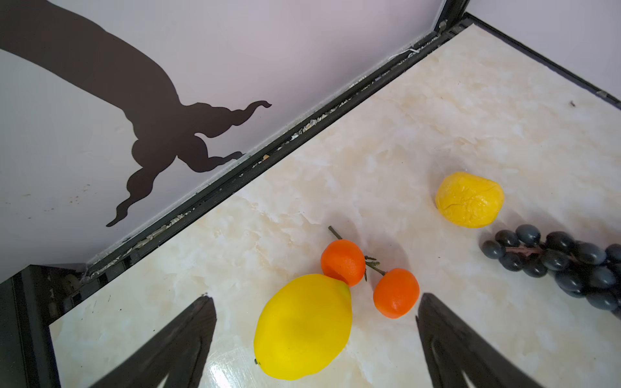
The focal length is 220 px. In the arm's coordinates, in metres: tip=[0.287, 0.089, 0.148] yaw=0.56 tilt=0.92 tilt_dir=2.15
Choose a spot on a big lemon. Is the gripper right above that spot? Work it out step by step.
Big lemon: at (302, 327)
Going straight down, the gripper lands at: (316, 304)
Offset right in the image ≈ -0.011 m
Offset up in the image ≈ -0.014 m
Image right, in the arm's axes = (cos(yaw), sin(yaw)) = (cos(0.56), sin(0.56)) = (0.847, 0.531)
Image up, in the arm's axes = (-sin(yaw), cos(yaw)) = (-0.531, 0.847)
Move = offset right × image right + offset up × image up = -0.011 × (0.847, 0.531) + (-0.014) × (-0.531, 0.847) = (-0.002, -0.018) m
Target = tip + move = (0.287, 0.089) + (-0.002, -0.018) = (0.285, 0.071) m
Length of the move = √((-0.002)² + (-0.018)²) = 0.018 m
Lined up (within 0.02 m)? 0.018 < 0.02, so yes
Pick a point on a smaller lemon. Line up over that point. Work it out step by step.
Smaller lemon: at (469, 200)
Going straight down, the gripper lands at: (316, 304)
Offset right in the image ≈ 0.147 m
Offset up in the image ≈ 0.082 m
Image right, in the arm's axes = (cos(yaw), sin(yaw)) = (cos(0.56), sin(0.56)) = (0.847, 0.531)
Image up, in the arm's axes = (-sin(yaw), cos(yaw)) = (-0.531, 0.847)
Move = offset right × image right + offset up × image up = 0.147 × (0.847, 0.531) + 0.082 × (-0.531, 0.847) = (0.081, 0.148) m
Target = tip + move = (0.287, 0.089) + (0.081, 0.148) = (0.368, 0.237) m
Length of the move = √(0.081² + 0.148²) = 0.169 m
Lined up before the move (within 0.02 m)? 0.169 ≥ 0.02, so no
